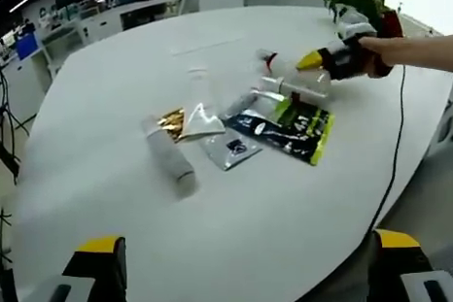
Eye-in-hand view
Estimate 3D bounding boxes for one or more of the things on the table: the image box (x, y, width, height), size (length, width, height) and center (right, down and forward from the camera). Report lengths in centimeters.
white plastic bottle: [142, 117, 54, 79]; [11.6, 3.0, 2.7]; [-8.0, 0.3, 25.9] cm

